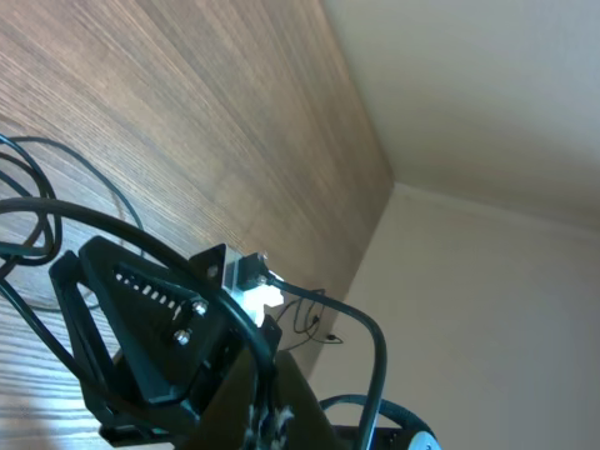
depth order the spot at pixel (329, 163) vs the spot at pixel (509, 238) - farther:
the spot at pixel (509, 238)
depth order the spot at pixel (516, 381) vs the spot at pixel (255, 185) - farther:
the spot at pixel (516, 381)
depth order the spot at pixel (176, 331) vs the spot at pixel (278, 46) - farther:
the spot at pixel (278, 46)
the spot at pixel (255, 185)–the spot at pixel (346, 336) distance:
52.5 cm
depth to the spot at pixel (346, 336):
96.2 cm
